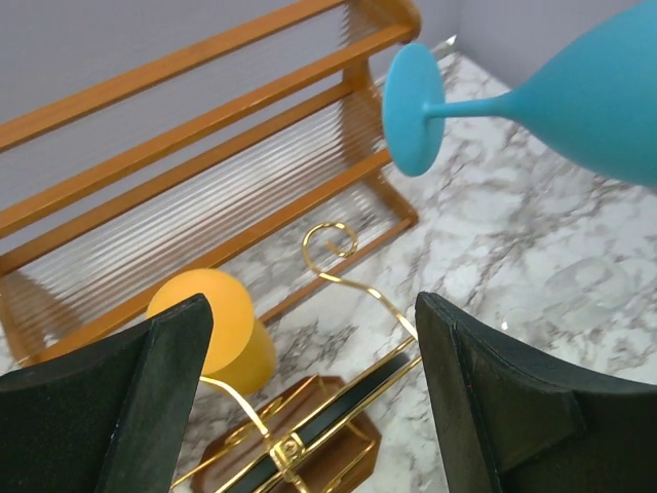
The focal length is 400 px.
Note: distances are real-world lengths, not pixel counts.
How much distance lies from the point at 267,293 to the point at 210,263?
0.166 metres

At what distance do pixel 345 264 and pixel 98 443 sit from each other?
505mm

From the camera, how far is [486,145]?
2.374 feet

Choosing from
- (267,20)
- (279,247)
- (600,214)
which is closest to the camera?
(267,20)

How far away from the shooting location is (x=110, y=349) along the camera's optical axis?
0.296ft

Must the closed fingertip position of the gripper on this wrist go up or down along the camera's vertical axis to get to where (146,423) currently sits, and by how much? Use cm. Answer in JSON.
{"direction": "down", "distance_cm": 2.2}

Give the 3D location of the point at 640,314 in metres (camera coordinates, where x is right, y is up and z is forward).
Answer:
(0.449, -0.092, 0.581)

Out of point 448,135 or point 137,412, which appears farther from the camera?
point 448,135

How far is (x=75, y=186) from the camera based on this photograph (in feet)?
1.008

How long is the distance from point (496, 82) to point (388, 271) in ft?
1.591

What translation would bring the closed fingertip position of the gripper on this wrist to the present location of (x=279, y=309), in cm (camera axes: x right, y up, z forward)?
(-6.4, -6.0, 39.7)

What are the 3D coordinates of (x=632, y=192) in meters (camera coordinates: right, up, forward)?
(0.515, 0.102, 0.682)

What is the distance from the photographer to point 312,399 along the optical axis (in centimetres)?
50.3

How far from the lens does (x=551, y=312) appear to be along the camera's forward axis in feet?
1.901

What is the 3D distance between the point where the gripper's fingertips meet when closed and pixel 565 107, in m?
0.135

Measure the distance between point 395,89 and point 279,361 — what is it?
0.413 m

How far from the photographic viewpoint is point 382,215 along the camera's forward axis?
64.8 centimetres

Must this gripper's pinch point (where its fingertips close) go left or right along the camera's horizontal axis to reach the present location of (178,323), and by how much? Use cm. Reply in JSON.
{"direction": "left", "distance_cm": 3.7}

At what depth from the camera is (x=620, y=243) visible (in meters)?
0.635

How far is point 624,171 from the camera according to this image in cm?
16.7

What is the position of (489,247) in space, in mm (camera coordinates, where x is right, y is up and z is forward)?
(245, 8, 627)

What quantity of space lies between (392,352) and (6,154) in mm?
392

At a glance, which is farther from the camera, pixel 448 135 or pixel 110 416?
pixel 448 135

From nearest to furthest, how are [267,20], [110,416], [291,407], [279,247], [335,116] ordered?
[110,416] → [267,20] → [291,407] → [335,116] → [279,247]

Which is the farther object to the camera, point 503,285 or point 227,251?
point 503,285

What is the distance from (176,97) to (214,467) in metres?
0.430

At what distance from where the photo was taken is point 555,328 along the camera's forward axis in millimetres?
569
